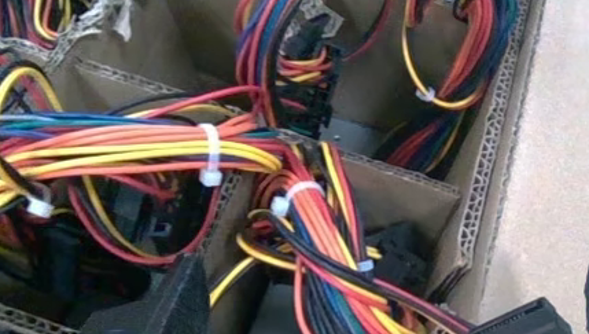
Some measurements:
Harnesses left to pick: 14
**What is the distance between the carton wall seen at x=468, y=298 and the spot at x=102, y=226, measured point to point?**
4.5 inches

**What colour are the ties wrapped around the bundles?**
White

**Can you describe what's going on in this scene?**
A cardboard box split into compartments by corrugated dividers holds bundles of multicoloured wires and some black parts. Some of the bundles are held together with ties and drape over the dividers. Dark gripper parts show along the bottom edge of the picture.

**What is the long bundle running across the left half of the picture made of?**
Coloured electrical wires

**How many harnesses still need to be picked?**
14 harnesses

